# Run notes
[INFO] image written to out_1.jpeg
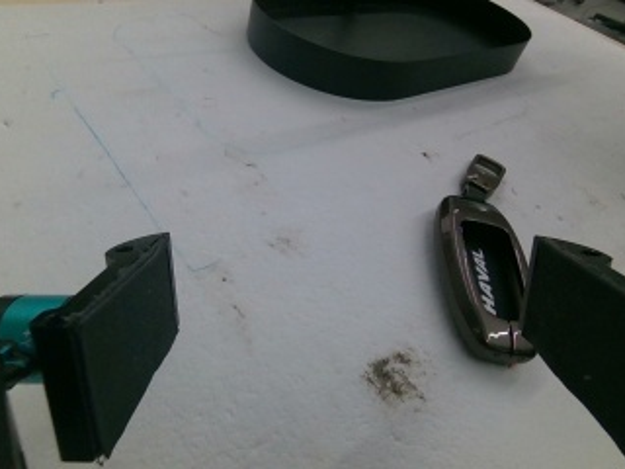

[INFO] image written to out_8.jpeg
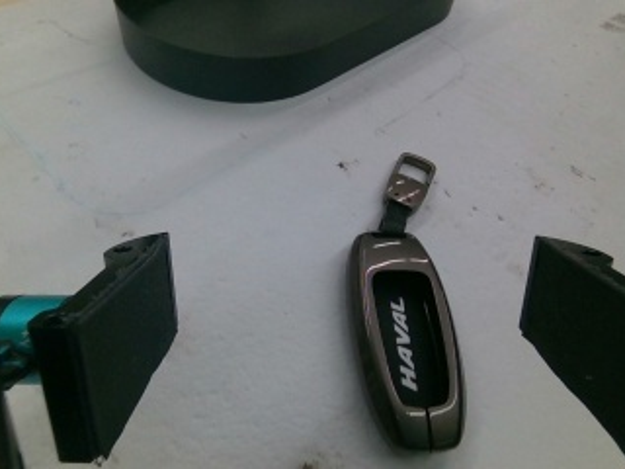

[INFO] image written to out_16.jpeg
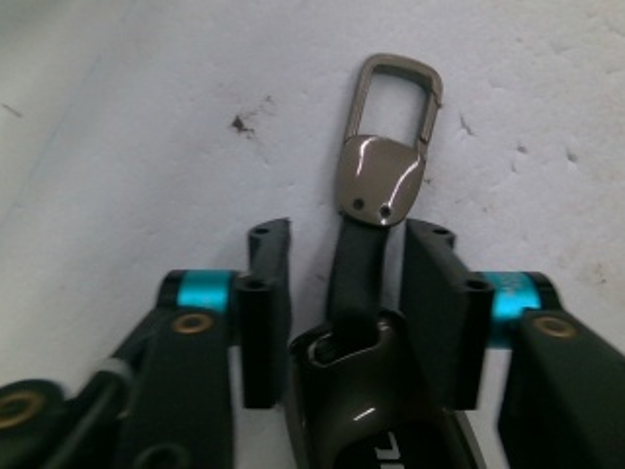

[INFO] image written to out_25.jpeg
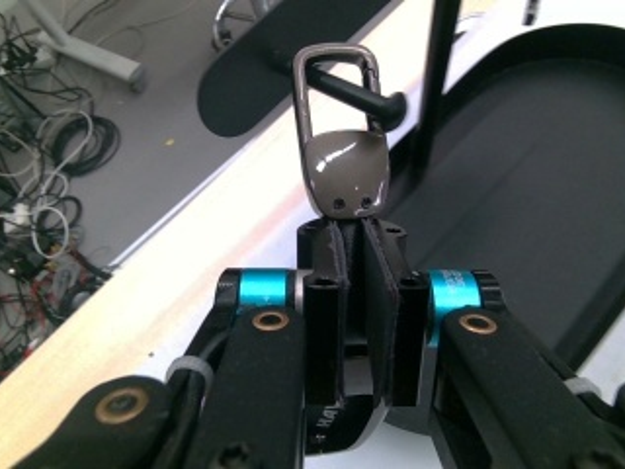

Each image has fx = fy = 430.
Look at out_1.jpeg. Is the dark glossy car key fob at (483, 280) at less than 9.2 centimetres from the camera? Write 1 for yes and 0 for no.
0
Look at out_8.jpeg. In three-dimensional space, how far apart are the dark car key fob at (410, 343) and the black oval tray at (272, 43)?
About 22.3 centimetres, straight-line.
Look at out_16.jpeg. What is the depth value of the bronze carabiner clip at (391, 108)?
Around 11.0 centimetres.
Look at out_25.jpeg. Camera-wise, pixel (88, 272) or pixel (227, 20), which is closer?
Pixel (88, 272) is closest.
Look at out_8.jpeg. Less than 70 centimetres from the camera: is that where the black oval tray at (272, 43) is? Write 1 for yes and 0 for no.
1
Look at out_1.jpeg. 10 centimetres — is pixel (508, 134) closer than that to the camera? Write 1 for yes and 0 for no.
0
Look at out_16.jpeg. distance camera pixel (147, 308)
I'd estimate 10.8 centimetres.
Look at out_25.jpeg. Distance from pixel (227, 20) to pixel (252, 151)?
Just about 114.2 centimetres.
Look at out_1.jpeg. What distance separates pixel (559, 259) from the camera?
Roughly 8.8 centimetres.
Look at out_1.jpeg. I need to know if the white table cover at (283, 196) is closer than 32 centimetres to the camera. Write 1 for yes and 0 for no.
1
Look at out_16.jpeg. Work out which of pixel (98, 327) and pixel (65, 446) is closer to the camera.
The closer one is pixel (65, 446).
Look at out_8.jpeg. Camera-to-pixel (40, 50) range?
25.6 centimetres from the camera.
